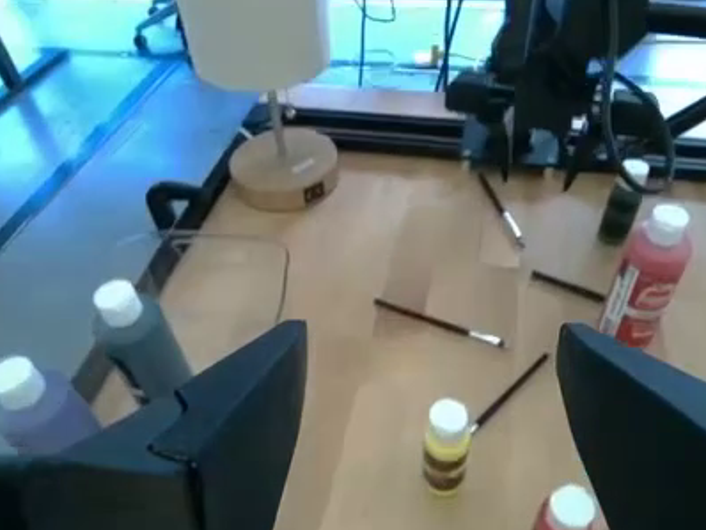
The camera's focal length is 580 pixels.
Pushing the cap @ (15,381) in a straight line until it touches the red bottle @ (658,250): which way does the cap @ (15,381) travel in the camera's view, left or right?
right
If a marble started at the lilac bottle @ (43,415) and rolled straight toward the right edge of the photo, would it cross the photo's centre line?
yes
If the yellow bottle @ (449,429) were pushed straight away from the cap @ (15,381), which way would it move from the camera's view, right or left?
right
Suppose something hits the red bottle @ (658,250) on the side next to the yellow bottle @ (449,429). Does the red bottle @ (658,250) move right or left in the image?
right
